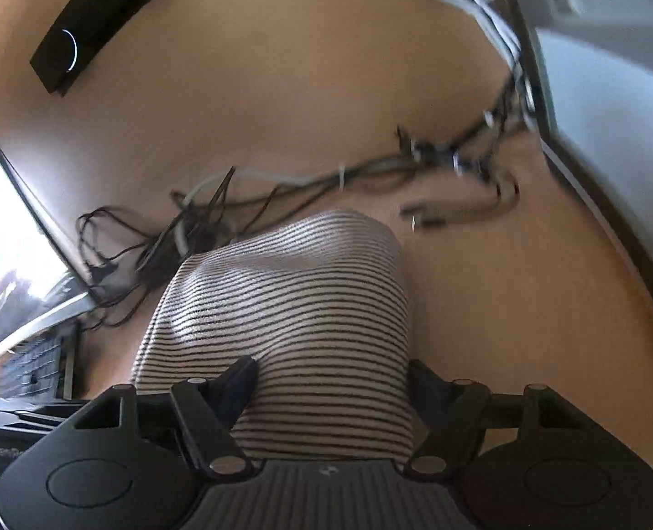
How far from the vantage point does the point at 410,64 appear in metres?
0.264

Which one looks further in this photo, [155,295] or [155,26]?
[155,295]

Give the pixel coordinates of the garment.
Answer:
[297,296]

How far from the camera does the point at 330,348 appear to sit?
4.76 inches

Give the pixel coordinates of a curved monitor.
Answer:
(0,214)

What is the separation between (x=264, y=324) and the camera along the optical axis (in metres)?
0.137

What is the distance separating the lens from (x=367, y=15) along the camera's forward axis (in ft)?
0.776

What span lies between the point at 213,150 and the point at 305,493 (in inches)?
14.52

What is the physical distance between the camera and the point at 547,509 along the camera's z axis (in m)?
0.036

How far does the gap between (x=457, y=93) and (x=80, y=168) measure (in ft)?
1.630

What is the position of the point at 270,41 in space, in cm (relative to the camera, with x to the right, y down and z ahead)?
(-5.2, -20.8, 26.3)

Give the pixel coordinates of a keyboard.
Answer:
[32, 364]

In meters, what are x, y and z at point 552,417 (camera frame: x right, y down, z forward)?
(0.057, 0.038, 0.065)

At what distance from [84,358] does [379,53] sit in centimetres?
49.8

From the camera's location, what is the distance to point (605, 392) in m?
0.119

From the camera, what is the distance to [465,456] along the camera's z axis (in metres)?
0.056

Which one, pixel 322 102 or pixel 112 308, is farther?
pixel 112 308

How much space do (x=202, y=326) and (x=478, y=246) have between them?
0.624ft

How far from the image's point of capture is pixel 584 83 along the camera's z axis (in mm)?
141

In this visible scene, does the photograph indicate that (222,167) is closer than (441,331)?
No
